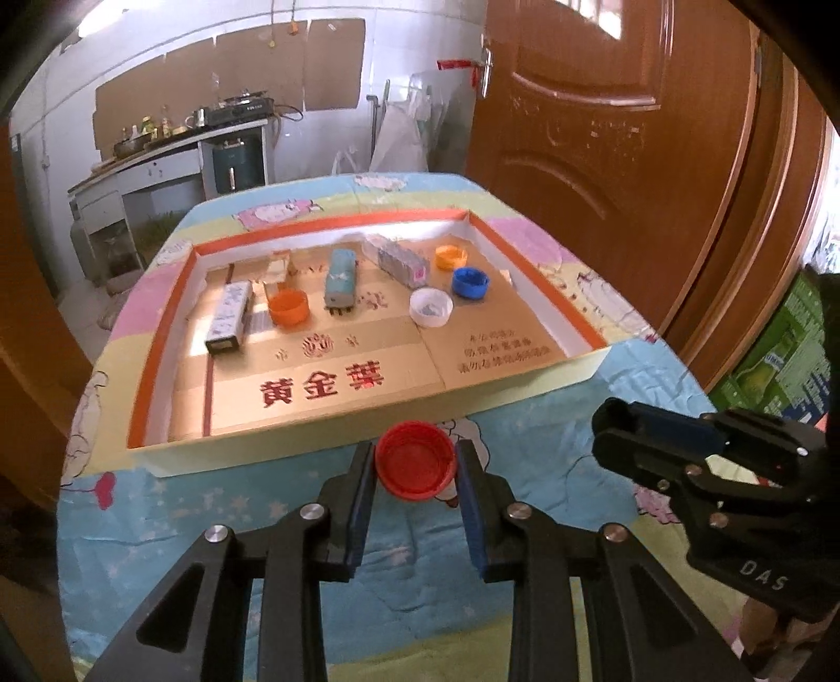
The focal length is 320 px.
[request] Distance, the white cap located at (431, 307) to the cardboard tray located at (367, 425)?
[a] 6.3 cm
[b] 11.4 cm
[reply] b
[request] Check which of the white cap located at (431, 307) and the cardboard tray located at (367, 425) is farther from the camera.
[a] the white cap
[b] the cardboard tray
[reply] a
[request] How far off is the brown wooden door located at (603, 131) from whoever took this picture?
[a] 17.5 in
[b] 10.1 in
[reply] a
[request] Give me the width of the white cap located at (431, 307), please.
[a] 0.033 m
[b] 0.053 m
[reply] a
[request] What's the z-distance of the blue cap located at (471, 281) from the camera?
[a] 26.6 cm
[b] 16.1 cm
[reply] a
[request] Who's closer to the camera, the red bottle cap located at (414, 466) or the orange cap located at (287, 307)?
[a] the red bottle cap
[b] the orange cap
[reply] a
